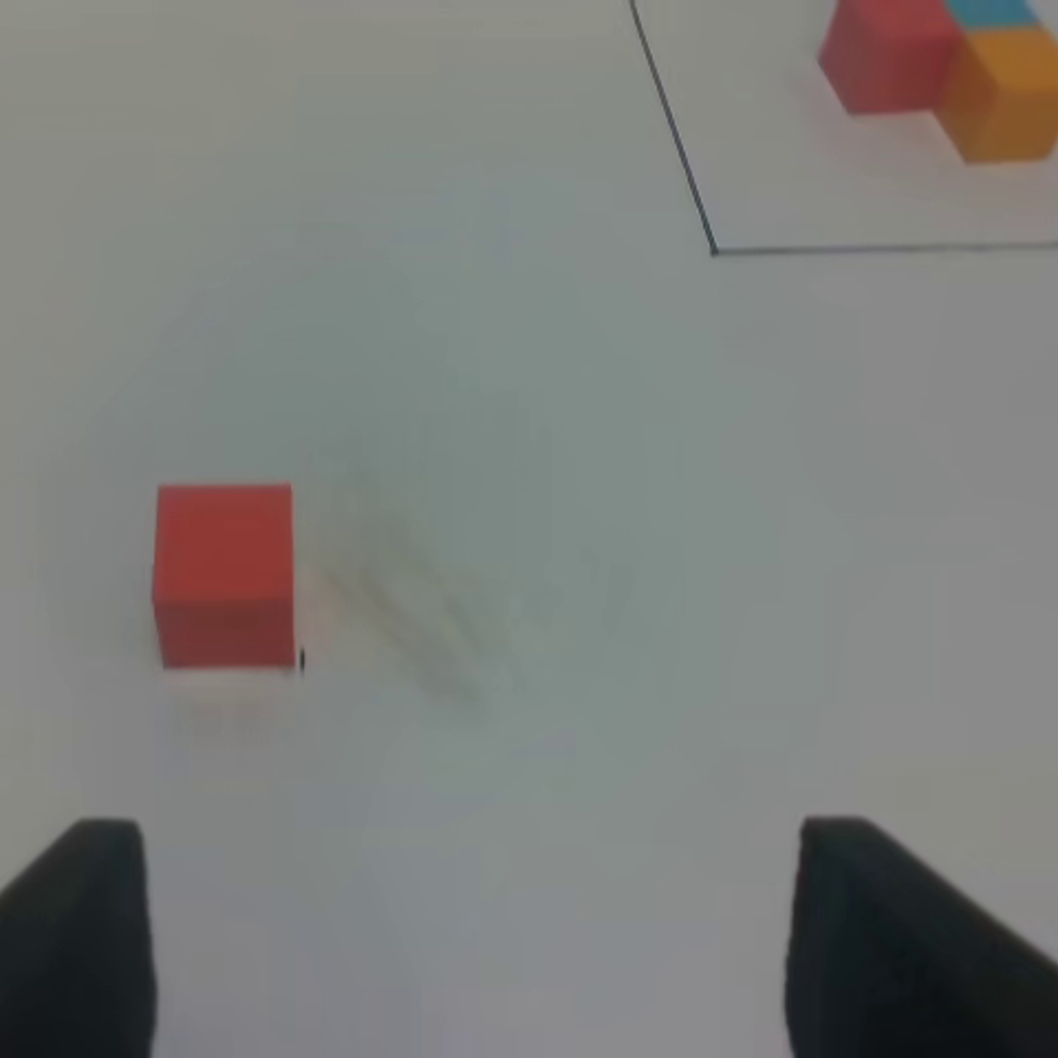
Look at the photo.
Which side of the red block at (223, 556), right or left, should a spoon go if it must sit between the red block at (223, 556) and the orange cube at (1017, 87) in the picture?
right
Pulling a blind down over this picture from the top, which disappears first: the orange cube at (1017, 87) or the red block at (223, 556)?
the orange cube
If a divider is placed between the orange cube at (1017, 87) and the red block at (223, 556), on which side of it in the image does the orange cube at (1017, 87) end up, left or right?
right
